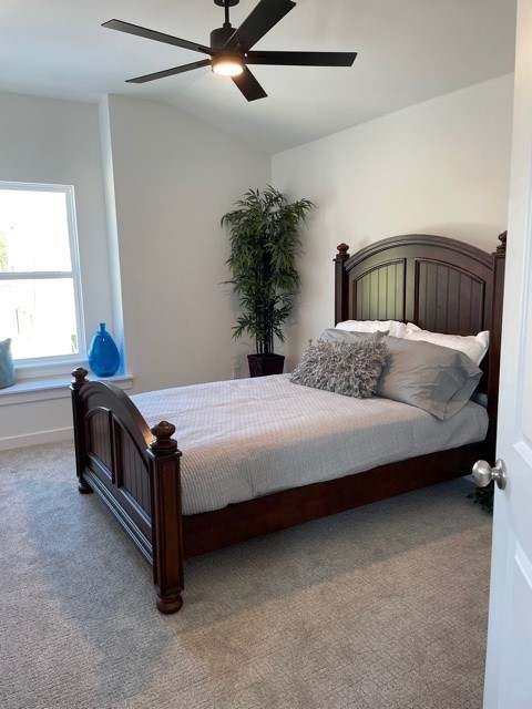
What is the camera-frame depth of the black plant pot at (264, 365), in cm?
486.3
